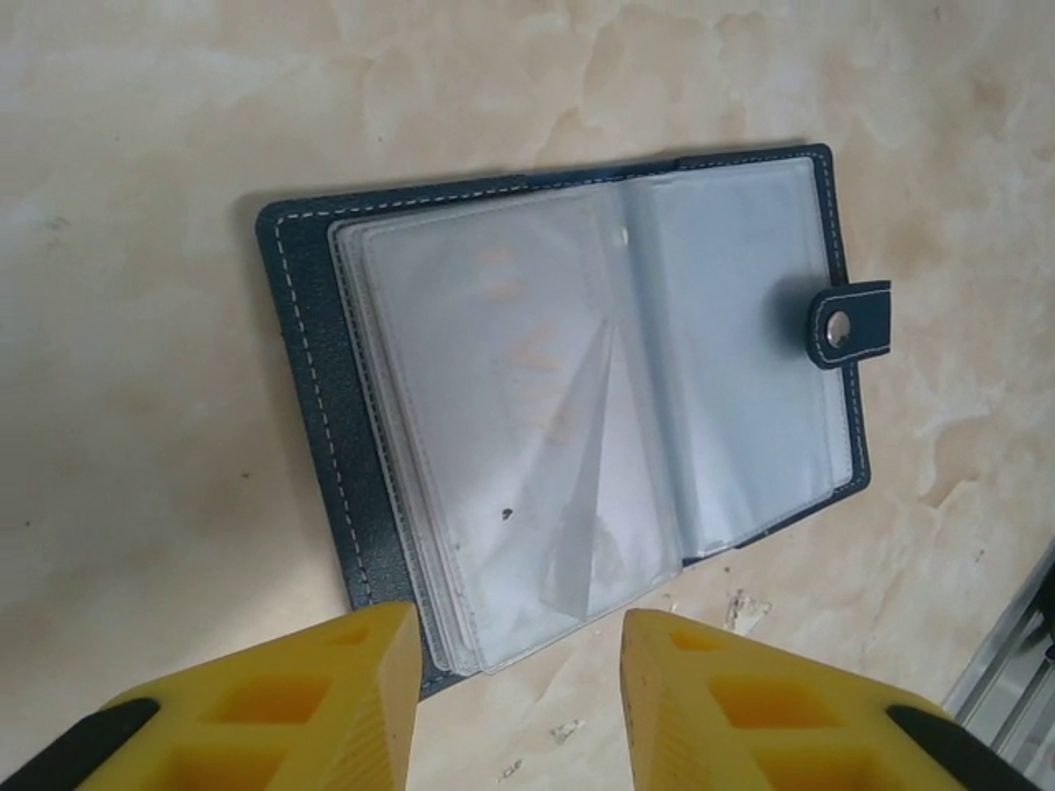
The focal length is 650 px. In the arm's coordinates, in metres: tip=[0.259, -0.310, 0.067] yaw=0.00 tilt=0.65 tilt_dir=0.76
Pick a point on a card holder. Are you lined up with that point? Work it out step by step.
Card holder: at (314, 378)
Where the gripper would land if lowered straight down: (418, 563)
Error right in the image ≈ -0.020 m
Error up in the image ≈ 0.037 m
Image right, in the arm's axes = (cos(yaw), sin(yaw)) = (cos(0.00), sin(0.00)) = (1.000, 0.000)
Image up, in the arm's axes = (-sin(yaw), cos(yaw)) = (0.000, 1.000)
Move = error right × image right + error up × image up = -0.020 × (1.000, 0.000) + 0.037 × (0.000, 1.000) = (-0.020, 0.037) m
New position = tip + move = (0.259, -0.310) + (-0.020, 0.037) = (0.239, -0.273) m
Distance to move = √((-0.020)² + 0.037²) = 0.042 m
Lined up (within 0.02 m)? 0.042 ≥ 0.02, so no
